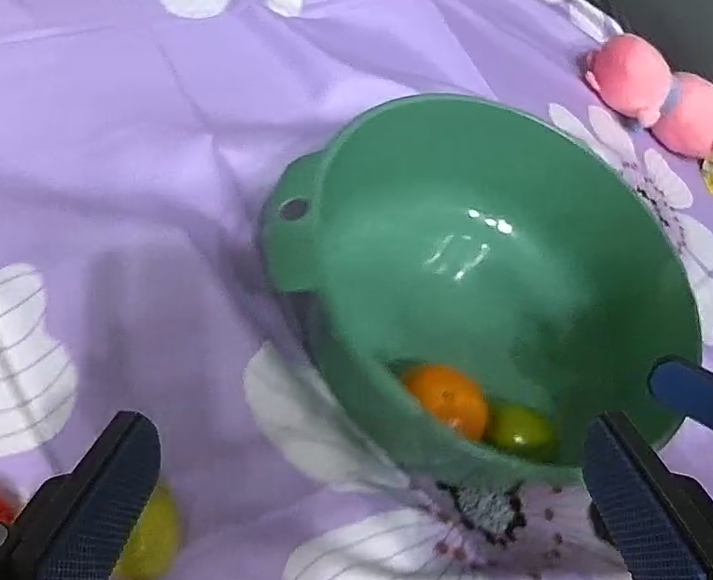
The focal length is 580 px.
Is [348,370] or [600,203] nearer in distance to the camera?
[348,370]

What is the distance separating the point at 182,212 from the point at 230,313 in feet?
0.247

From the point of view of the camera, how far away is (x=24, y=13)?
0.330 metres

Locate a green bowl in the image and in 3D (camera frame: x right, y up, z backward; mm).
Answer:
[500, 272], at (85, 10, -332)

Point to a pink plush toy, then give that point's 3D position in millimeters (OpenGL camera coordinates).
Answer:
(659, 94), at (309, 196, -505)

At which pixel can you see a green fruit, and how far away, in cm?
(524, 428), 24.6 cm

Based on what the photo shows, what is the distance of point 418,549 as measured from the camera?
205mm

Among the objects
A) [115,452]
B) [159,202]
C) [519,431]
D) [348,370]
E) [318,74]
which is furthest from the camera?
[318,74]

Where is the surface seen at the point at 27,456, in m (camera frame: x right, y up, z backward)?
(-0.136, -0.070, -0.203)

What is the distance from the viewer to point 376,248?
30.8cm

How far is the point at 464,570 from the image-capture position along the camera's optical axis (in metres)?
0.202

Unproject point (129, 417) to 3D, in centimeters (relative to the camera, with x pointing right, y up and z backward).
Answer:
(-4.5, -2.6, -10.6)

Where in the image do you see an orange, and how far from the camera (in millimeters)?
[446,398], 234 millimeters

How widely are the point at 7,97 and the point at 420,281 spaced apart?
0.891 ft

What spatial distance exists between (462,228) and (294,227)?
144 millimetres

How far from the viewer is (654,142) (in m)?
0.548

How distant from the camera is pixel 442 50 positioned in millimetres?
437

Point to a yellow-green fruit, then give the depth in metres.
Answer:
[150,533], 0.184 metres

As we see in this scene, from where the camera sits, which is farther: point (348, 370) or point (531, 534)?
point (531, 534)

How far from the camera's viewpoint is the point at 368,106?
1.179 feet

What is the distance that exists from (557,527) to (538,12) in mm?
581

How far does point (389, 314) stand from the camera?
0.963ft
